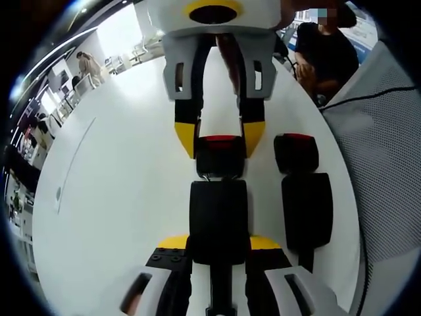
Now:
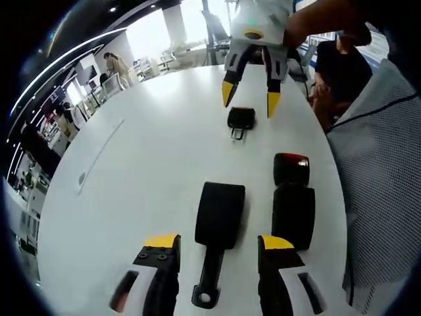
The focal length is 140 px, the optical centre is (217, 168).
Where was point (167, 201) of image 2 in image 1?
[150, 210]
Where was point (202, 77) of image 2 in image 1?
hidden
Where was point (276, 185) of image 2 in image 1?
[282, 173]
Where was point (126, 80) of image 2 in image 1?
[98, 80]
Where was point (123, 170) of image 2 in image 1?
[96, 176]
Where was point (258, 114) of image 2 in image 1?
hidden
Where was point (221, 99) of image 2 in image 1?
hidden
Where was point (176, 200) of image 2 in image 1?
[161, 207]
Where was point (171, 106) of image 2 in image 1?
[143, 95]
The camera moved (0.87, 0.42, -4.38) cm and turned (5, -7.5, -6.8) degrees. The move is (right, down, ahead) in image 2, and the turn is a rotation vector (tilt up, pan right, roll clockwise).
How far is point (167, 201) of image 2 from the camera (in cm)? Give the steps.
In image 1: (150, 210)
Lens distortion: too large to triangulate
Depth ≈ 19.1 cm
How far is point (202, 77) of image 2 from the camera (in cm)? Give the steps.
In image 1: hidden, so can't triangulate
Depth ≈ 47.4 cm
